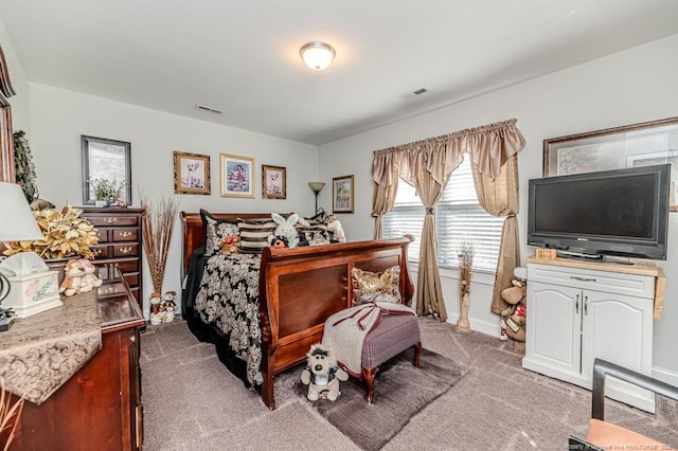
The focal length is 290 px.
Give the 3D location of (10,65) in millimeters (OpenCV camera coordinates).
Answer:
(-2486, -1213, 2221)

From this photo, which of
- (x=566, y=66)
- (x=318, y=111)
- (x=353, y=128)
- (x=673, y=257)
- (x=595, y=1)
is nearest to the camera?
(x=595, y=1)

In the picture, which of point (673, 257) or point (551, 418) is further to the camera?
point (673, 257)

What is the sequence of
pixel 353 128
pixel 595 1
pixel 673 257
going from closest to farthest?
pixel 595 1 < pixel 673 257 < pixel 353 128

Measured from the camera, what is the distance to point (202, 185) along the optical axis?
3.93 meters

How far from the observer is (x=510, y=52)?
2.31 meters

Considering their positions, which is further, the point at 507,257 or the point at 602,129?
the point at 507,257

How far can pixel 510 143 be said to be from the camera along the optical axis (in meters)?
2.88

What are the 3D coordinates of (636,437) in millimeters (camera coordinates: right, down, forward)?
(1077, 770, 1064)

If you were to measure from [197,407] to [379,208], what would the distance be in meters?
3.01

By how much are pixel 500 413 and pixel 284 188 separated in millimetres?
3925

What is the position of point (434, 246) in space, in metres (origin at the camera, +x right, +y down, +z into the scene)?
(1.15, 0.25, 3.52)

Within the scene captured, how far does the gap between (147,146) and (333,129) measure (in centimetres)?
238

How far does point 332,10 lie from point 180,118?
2730 millimetres

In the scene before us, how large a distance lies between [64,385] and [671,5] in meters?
3.61

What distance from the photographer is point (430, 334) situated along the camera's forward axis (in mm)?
3146

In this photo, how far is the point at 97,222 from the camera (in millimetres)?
2842

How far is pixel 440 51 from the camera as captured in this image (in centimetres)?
229

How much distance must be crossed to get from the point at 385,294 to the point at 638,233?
1.85 meters

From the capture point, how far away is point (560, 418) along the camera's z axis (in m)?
1.82

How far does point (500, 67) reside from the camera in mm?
2539

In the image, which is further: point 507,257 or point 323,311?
point 507,257

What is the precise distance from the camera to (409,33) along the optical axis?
2.07 m
